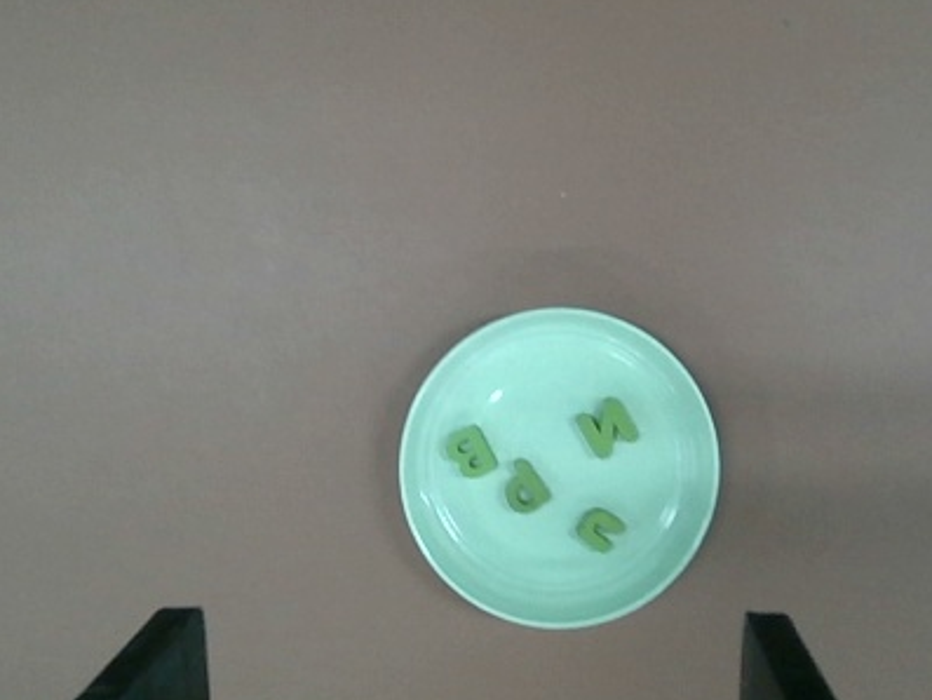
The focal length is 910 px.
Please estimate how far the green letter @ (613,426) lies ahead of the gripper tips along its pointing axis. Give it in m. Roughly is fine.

0.42

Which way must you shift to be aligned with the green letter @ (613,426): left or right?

right

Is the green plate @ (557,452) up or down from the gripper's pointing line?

down

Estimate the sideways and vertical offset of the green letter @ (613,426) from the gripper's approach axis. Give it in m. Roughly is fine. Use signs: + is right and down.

0.06, 0.04

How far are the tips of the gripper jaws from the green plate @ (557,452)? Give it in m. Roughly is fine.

0.43

